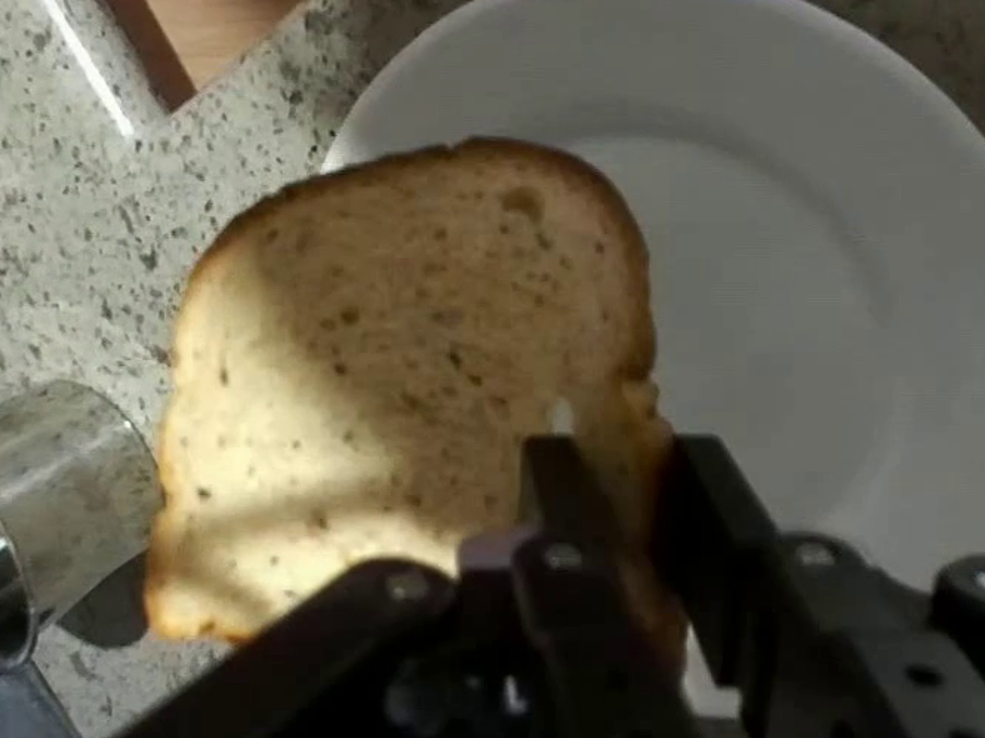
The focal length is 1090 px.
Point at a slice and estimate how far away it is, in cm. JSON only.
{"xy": [385, 374], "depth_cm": 17.2}
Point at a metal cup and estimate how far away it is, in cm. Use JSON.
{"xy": [17, 507], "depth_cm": 39.5}
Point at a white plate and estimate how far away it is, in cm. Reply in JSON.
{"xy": [858, 286], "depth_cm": 27.4}
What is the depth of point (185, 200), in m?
0.390
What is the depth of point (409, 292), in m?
0.173
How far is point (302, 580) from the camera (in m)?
0.174
